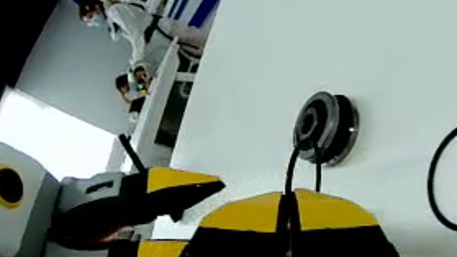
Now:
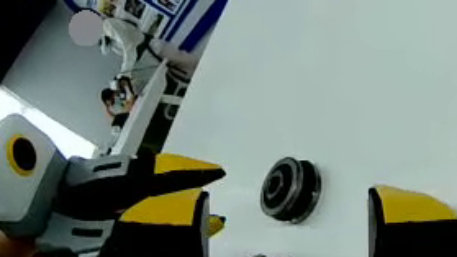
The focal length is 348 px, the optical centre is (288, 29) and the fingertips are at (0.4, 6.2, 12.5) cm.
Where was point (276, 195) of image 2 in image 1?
[310, 135]
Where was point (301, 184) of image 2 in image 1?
[338, 119]
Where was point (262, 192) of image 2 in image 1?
[295, 135]
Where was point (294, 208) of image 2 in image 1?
[332, 146]
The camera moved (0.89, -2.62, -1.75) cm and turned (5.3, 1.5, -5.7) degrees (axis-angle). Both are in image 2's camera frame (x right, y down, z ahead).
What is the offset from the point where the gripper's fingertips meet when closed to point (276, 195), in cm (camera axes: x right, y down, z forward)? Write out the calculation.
Match in image 1: (310, 135)
Lens distortion: too large to triangulate
Estimated depth ~ 19.6 cm
Right of the camera ~ -0.8 cm
Down from the camera ~ 10.2 cm
Offset = (right, down, depth) - fingertips = (-0.8, 10.2, 19.6) - (0.4, 6.2, 12.5) = (-1.2, 4.0, 7.1) cm
Between the fingers? no
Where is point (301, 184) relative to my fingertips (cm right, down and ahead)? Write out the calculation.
Match in image 1: (338, 119)
Lens distortion: too large to triangulate
Estimated depth ~ 19.1 cm
Right of the camera ~ 0.8 cm
Down from the camera ~ 9.2 cm
Offset = (right, down, depth) - fingertips = (0.8, 9.2, 19.1) - (0.4, 6.2, 12.5) = (0.4, 3.0, 6.6) cm
Between the fingers? no
